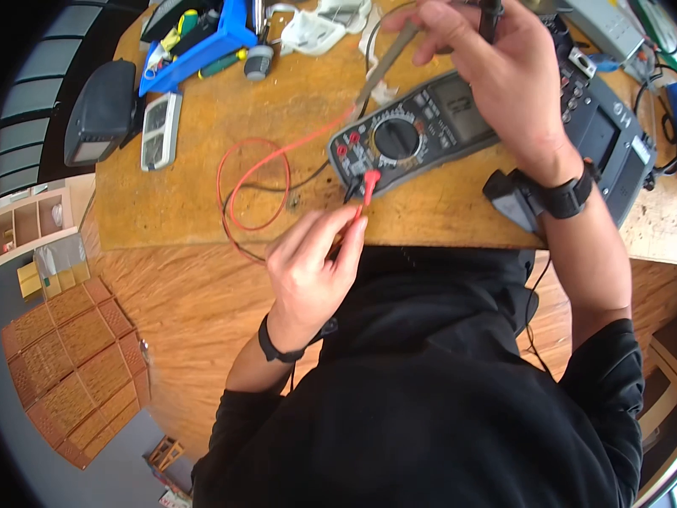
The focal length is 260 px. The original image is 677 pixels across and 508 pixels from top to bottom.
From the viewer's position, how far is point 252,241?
36.1 centimetres

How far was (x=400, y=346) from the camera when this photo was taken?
0.875ft

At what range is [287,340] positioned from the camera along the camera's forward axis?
0.275 metres

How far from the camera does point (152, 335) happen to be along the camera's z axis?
2496mm

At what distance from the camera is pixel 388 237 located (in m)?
0.300

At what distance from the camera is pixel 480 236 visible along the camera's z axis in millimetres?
263

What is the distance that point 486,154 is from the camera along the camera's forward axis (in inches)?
9.27

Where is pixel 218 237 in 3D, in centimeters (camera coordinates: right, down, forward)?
(-19.2, -2.8, 38.3)

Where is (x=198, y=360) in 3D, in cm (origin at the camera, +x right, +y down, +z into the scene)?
(-134.7, 96.6, 203.3)

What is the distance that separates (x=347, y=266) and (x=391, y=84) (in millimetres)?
215

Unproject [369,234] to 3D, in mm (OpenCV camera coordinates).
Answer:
(37, -23, 306)

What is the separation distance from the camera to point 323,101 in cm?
28.1

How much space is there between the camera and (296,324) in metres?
0.256

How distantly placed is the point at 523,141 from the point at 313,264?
18.4 centimetres

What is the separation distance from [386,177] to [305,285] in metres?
0.128

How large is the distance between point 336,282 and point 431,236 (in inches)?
4.91
